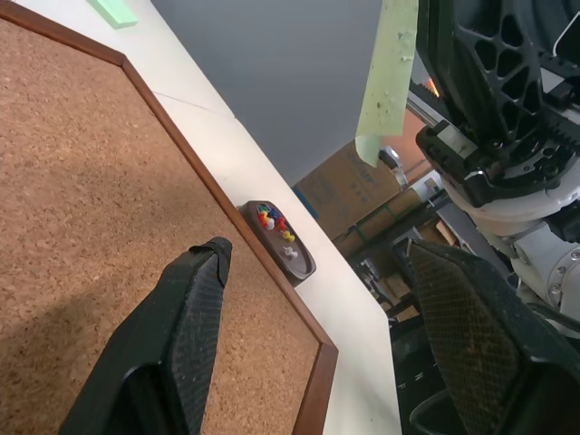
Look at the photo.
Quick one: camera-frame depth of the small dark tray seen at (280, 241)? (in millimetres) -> The camera is 342 millimetres from the small dark tray seen at (280, 241).
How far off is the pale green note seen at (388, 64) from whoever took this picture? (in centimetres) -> Somewhere near 10.5 centimetres.
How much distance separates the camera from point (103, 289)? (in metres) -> 0.135 metres.
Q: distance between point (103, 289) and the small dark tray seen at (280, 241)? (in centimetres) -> About 21.6 centimetres.
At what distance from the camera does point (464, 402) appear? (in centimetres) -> 7.3 centimetres.
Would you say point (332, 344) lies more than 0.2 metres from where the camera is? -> Yes
